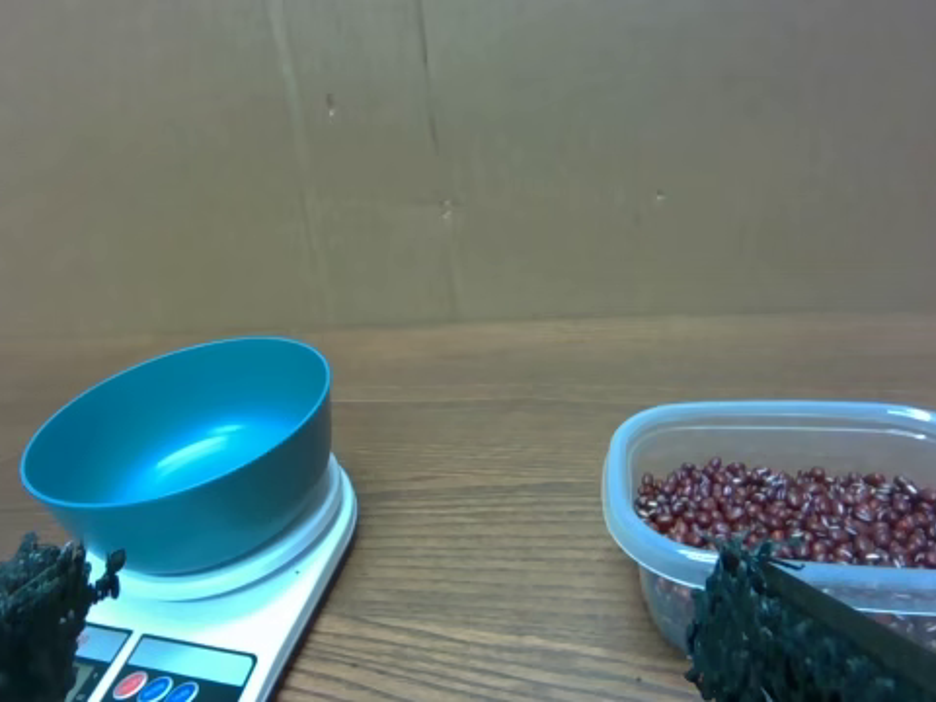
(1) In the end effector frame, what up/down move lines me up with the scale at [194, 640]?
Solution: Down: 7.2 inches
(2) Please report the distance between the lens and the bowl at [176, 465].
Solution: 16.1 inches
(3) Please tell me the depth of the scale at [194, 640] as seen from the camera.
Solution: 12.0 inches
(4) What's the horizontal offset of the scale at [194, 640] from the tool tip in this view?
Solution: Left: 4.0 inches
